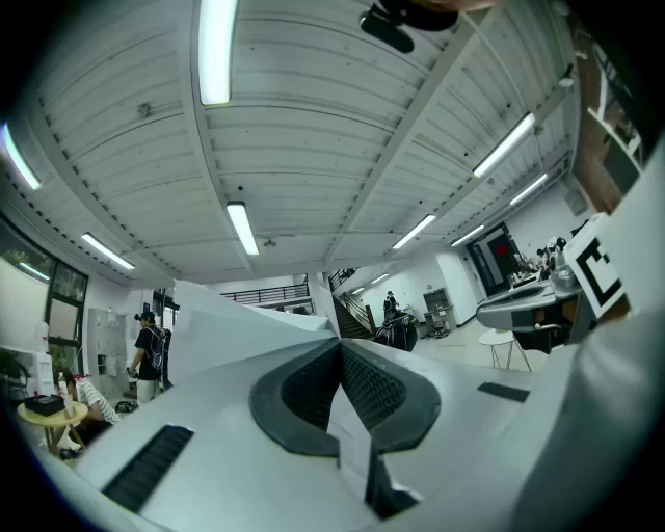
the spot at pixel (435, 212) depth from viewpoint ... 3.06 m.
depth to the spot at pixel (262, 213) ... 2.11 m.
distance the spot at pixel (322, 258) to the spot at pixel (311, 198) ... 2.12 m.
the spot at pixel (322, 258) camera distance ... 4.07 m.
depth diff the spot at pixel (477, 259) - the spot at pixel (239, 205) ... 3.67 m.
camera-to-spot at pixel (311, 198) distance ... 2.09 m.
